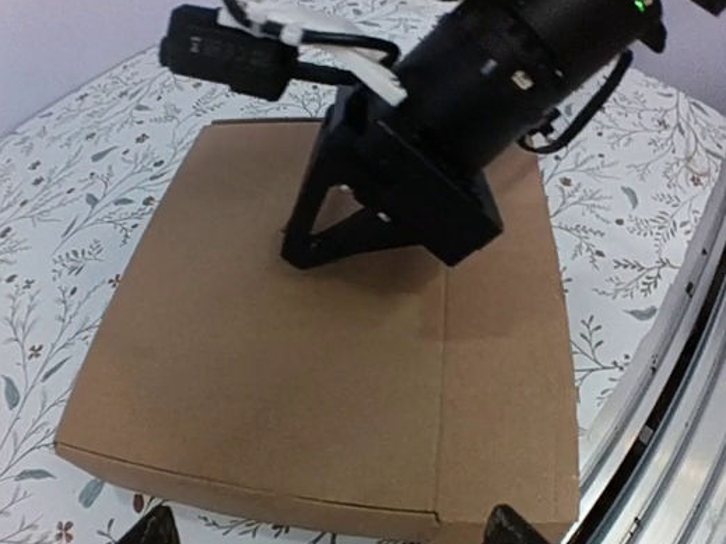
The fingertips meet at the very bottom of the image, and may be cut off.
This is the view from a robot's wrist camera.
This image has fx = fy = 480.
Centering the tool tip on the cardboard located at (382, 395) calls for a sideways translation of 0.02 m to the right.
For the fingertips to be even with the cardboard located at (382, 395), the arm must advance 0.10 m.
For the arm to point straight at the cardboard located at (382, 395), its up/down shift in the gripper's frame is 0.04 m down.
